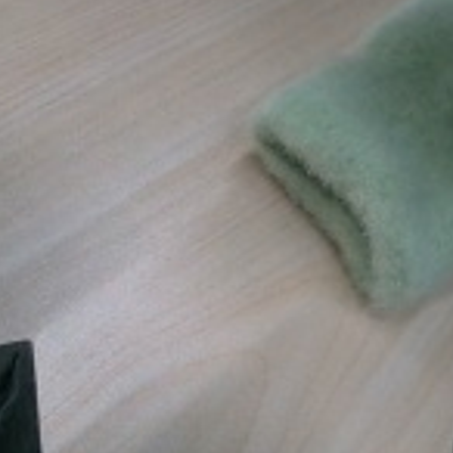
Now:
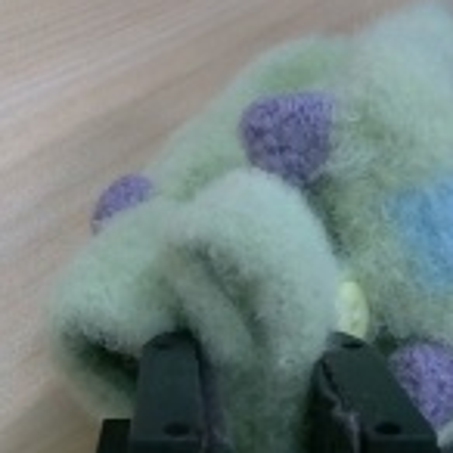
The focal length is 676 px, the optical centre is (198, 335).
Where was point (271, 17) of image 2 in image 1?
out of view
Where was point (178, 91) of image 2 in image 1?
out of view
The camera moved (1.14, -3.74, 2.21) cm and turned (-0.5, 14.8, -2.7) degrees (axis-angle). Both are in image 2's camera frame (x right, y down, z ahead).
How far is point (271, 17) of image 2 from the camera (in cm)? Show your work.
Match in image 1: out of view, so can't triangulate
Estimated depth ≈ 24.2 cm
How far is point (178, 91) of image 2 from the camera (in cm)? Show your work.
Match in image 1: out of view, so can't triangulate
Estimated depth ≈ 19.9 cm
